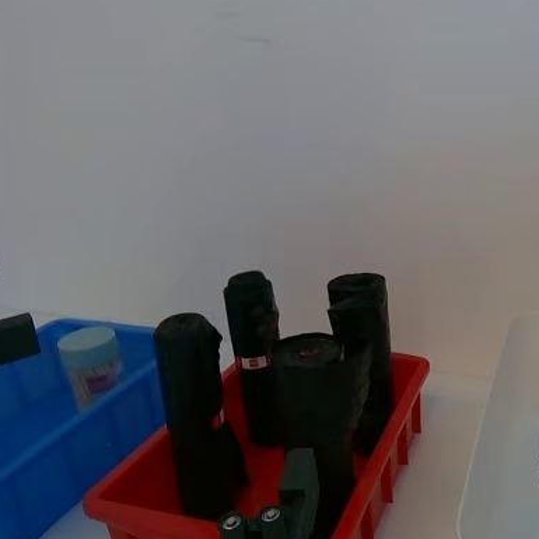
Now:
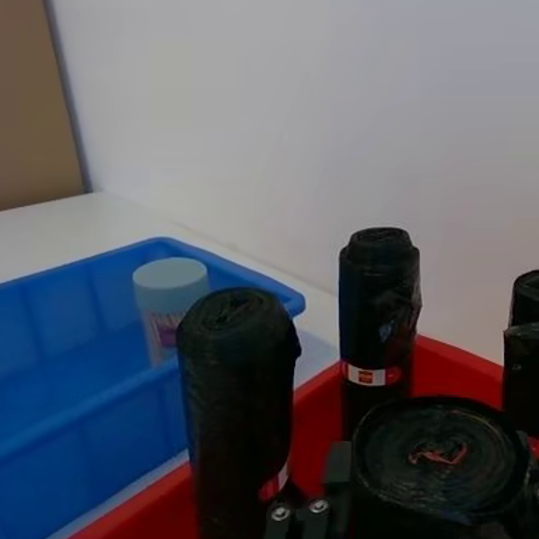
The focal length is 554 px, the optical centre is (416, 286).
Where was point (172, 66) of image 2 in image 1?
[26, 183]
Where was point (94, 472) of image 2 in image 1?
[76, 475]
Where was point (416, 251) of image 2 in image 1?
[268, 282]
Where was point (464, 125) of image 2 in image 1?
[281, 198]
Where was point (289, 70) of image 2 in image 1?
[139, 176]
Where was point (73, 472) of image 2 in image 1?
[64, 475]
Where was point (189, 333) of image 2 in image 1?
[163, 338]
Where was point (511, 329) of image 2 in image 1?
[330, 308]
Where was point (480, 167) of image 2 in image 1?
[298, 224]
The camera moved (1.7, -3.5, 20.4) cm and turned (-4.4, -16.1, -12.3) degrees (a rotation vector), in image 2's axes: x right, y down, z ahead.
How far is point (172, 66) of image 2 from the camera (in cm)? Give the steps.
Match in image 1: (26, 183)
Lens distortion: too large to triangulate
Depth ≈ 58.5 cm
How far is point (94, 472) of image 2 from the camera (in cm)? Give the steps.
Match in image 1: (76, 475)
Lens distortion: small
Without the rotation = (76, 475) rotated by (4.4, 16.1, 12.3) degrees = (243, 359)
Parallax in x = 243 - 94 = 149 px
Pixels from centre = 243 - 416 = -173 px
Depth = (focal length · move right - pixels from centre · move ahead) / parallax = (554 · 1.7 - (-173) · 20.4) / 149 = (941.8 - (-3529.2)) / 149 = 4471 / 149 = 30.0 cm
